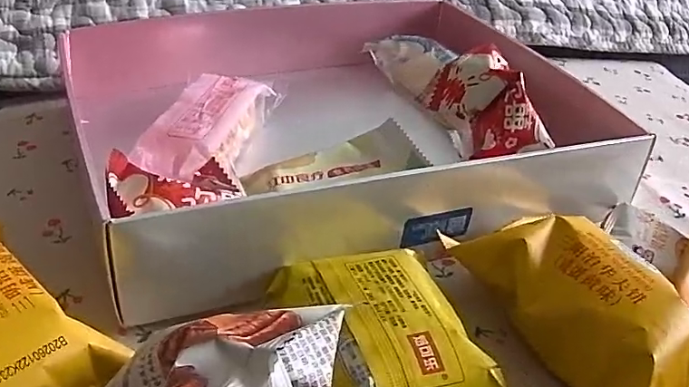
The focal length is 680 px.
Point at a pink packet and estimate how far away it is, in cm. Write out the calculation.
Location: (209, 124)
Edge pixels: (170, 106), (242, 148)
Size in the image = √((242 - 170)² + (148 - 106)²) = 83 px
Actual size ≈ 4.0 cm
Distance = focal length × actual size / size in the image = 680 × 4.0 / 83 = 32.8 cm
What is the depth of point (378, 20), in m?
0.423
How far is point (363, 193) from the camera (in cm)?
24.3
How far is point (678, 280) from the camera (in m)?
0.256
